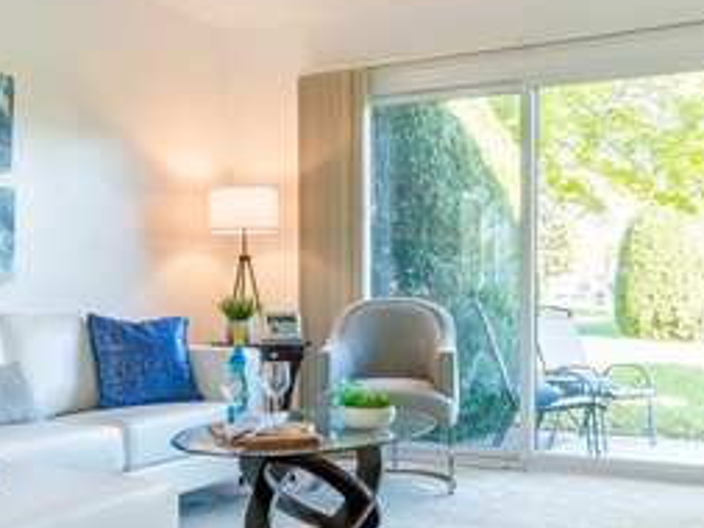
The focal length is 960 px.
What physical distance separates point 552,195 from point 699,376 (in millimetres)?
1161

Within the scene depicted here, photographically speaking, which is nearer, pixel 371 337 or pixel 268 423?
pixel 268 423

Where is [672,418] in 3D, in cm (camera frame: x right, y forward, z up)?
(159, 492, -78)

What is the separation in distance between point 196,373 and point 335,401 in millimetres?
976

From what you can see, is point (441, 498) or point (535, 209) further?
point (535, 209)

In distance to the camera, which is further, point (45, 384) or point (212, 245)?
point (212, 245)

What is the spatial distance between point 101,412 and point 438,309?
182cm

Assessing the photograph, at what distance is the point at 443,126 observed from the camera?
5368 millimetres

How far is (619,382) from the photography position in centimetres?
505

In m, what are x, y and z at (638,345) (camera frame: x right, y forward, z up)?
(1.44, 4.99, -0.42)

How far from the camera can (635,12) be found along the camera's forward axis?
481 centimetres

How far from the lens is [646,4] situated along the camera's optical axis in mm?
4793

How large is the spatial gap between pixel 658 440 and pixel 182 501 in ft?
7.98

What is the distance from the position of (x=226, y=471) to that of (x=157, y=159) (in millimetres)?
1928

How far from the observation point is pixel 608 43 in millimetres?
4905

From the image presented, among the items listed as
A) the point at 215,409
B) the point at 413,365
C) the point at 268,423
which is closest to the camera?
the point at 268,423

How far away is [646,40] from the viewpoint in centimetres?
482

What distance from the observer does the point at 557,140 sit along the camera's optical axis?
513 centimetres

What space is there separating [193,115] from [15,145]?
4.79 feet

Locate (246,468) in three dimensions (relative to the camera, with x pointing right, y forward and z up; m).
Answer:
(-0.37, 3.28, -0.71)

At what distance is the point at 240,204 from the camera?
17.1ft

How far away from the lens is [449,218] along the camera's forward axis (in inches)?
210

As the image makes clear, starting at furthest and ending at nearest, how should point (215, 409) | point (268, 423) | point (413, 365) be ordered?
point (413, 365) → point (215, 409) → point (268, 423)
